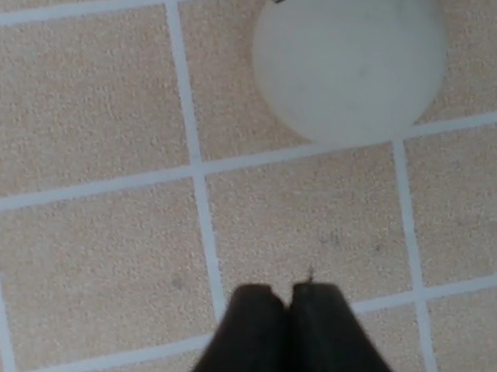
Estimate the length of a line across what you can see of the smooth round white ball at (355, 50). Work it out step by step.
Physical span ≈ 3.8 cm
Edges: (252, 50), (446, 50)
Span in the image = 446 − 252 = 194 px
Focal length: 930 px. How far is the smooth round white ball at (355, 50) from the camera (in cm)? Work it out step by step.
Distance from the camera = focal length × physical span ÷ span in the image = 930 × 3.8 ÷ 194 = 18.2 cm
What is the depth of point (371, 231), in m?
0.22
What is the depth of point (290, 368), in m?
0.10
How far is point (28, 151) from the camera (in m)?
0.20
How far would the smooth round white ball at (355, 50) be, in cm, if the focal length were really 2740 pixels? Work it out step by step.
Distance from the camera = focal length × physical span ÷ span in the image = 2740 × 3.8 ÷ 194 = 53.7 cm
